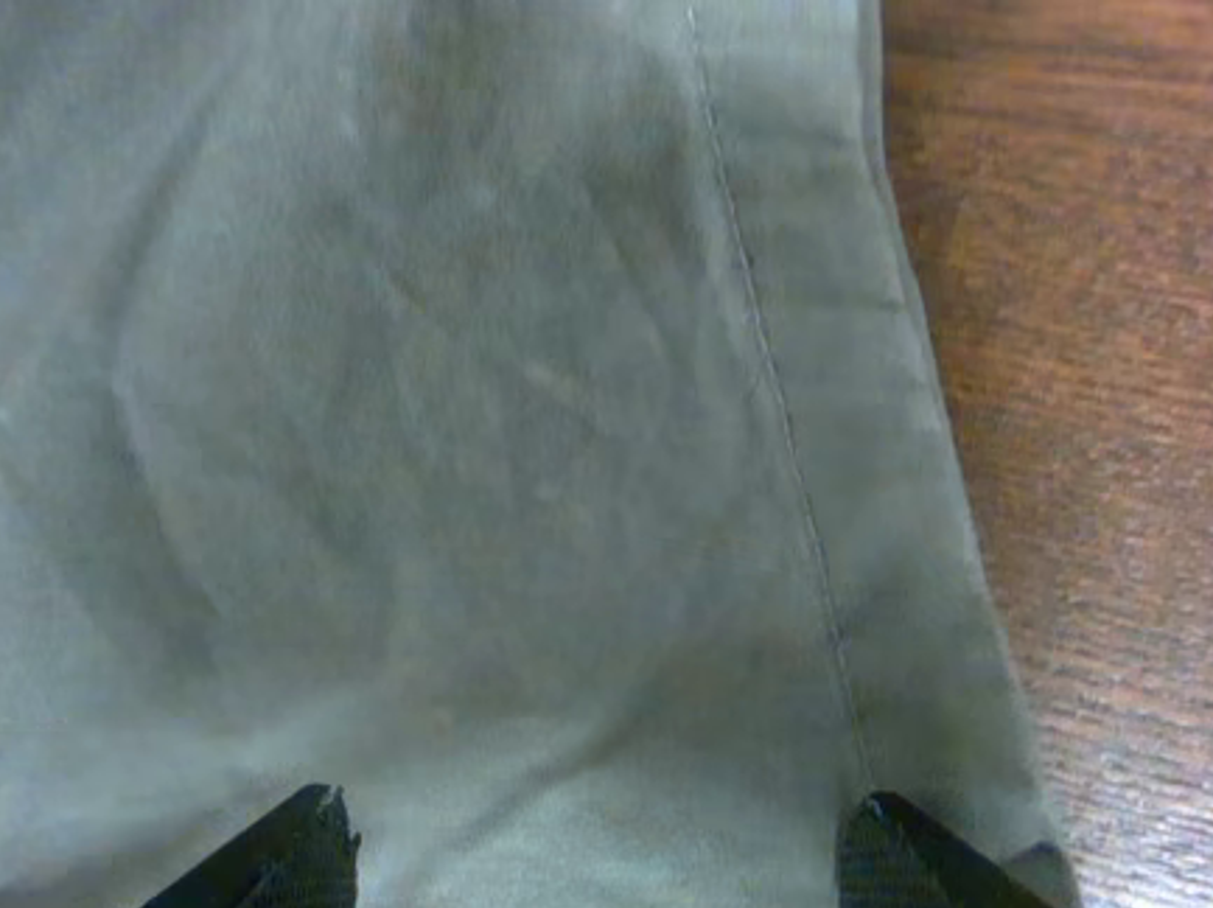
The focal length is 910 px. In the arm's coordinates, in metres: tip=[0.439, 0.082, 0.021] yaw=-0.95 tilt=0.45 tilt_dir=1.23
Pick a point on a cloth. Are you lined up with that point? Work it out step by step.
Cloth: pixel (329, 430)
Spot straight below the gripper: (655, 743)
Offset right in the image ≈ -0.050 m
Offset up in the image ≈ 0.042 m
Image right, in the arm's axes = (cos(yaw), sin(yaw)) = (cos(-0.95), sin(-0.95)) = (0.582, -0.813)
Image up, in the arm's axes = (-sin(yaw), cos(yaw)) = (0.813, 0.582)
Move = offset right · image right + offset up · image up = -0.050 · (0.582, -0.813) + 0.042 · (0.813, 0.582) = (0.005, 0.065) m
New position = tip + move = (0.439, 0.082) + (0.005, 0.065) = (0.444, 0.147) m
Distance to move = √(0.005² + 0.065²) = 0.065 m
Lined up (within 0.02 m)? 0.065 ≥ 0.02, so no
